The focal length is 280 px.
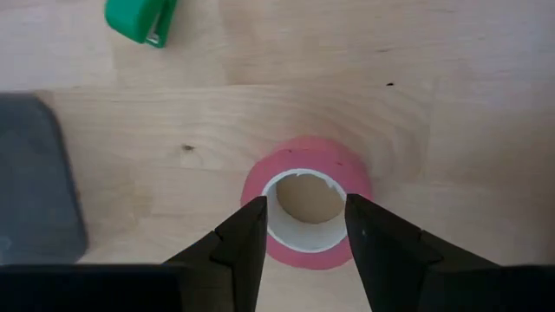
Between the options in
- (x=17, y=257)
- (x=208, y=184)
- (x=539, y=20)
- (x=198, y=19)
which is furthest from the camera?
(x=17, y=257)

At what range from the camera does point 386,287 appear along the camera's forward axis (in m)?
0.074

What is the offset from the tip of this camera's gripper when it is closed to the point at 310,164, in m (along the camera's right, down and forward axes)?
(0.003, -0.016, 0.014)

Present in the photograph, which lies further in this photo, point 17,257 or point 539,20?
point 17,257

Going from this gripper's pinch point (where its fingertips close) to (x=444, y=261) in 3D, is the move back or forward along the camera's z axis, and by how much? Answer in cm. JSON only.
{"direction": "back", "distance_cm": 5.1}

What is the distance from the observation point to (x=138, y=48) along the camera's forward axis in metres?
0.152

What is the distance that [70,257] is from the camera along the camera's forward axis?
197 millimetres

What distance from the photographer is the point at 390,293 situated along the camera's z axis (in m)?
0.072

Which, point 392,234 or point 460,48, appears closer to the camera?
point 392,234

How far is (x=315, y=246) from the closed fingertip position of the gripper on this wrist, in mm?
38

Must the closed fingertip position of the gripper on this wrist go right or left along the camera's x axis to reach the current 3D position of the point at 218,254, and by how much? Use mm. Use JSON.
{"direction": "left", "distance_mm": 24}

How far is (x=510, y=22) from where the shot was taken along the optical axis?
0.364 feet

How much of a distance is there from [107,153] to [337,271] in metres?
0.161

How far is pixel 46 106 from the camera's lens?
178mm

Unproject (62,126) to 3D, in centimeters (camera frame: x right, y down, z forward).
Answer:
(-14.1, -2.1, 18.1)

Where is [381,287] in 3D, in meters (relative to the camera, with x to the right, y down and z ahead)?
(0.028, 0.035, 0.076)

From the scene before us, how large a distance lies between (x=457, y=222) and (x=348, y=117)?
0.249ft

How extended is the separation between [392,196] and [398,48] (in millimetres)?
71

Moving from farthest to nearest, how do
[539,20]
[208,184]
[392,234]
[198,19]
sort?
[208,184] → [198,19] → [539,20] → [392,234]

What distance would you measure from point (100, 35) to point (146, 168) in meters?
0.080

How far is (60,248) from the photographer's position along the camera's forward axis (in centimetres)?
20.9

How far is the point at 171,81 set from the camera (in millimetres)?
153

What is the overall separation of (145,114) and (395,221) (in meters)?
0.146

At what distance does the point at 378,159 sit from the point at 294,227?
5.7cm

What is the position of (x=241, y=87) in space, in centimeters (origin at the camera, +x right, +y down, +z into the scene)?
(-1.9, -3.6, 14.5)

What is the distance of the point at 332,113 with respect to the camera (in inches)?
5.42

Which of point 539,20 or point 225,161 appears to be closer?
point 539,20
